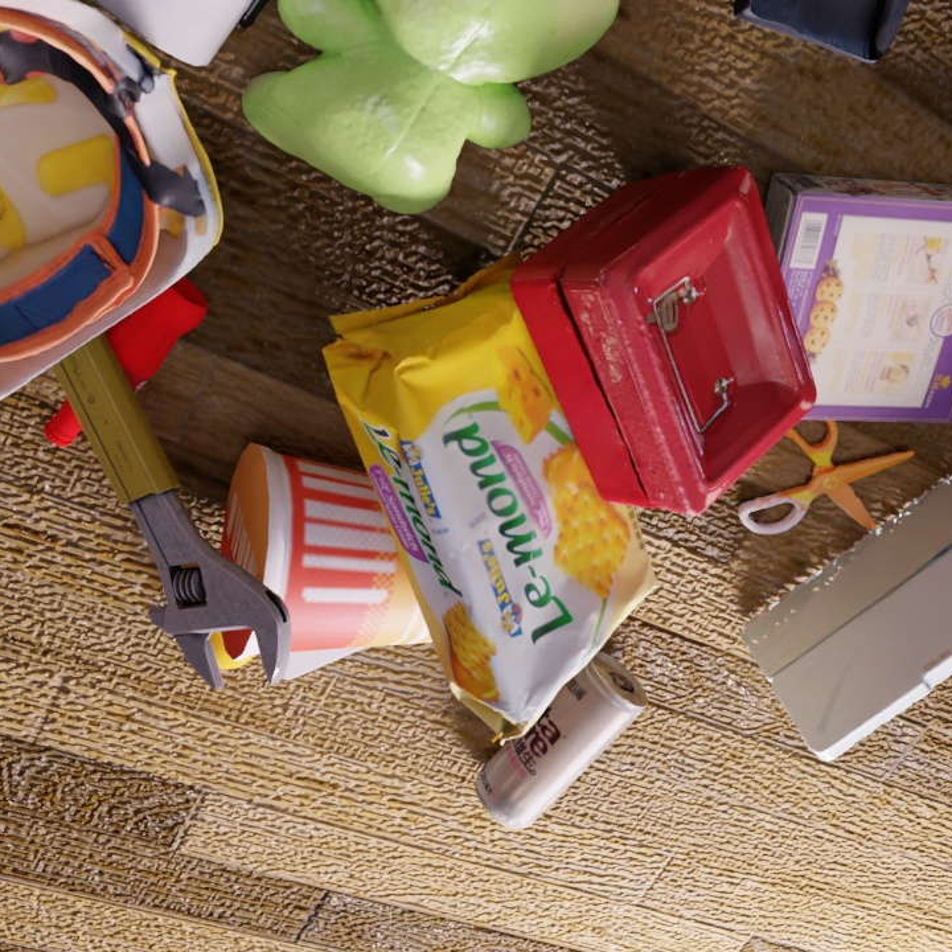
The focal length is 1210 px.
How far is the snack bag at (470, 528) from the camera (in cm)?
67.7
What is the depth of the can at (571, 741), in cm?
86.4
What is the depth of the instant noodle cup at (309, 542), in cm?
72.2
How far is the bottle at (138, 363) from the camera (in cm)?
67.5
